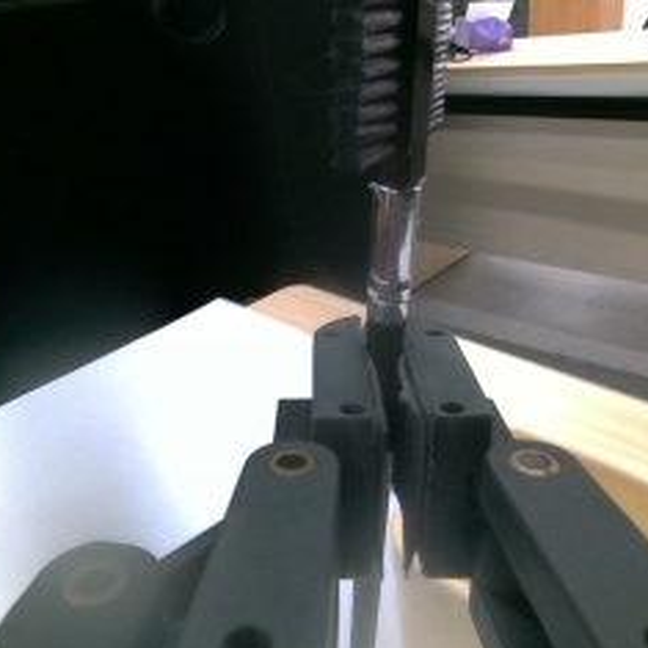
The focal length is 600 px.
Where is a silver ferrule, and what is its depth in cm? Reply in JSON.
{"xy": [395, 199], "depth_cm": 8.5}
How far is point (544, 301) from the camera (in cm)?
179.2
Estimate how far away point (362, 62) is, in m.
0.074
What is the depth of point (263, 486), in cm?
6.6
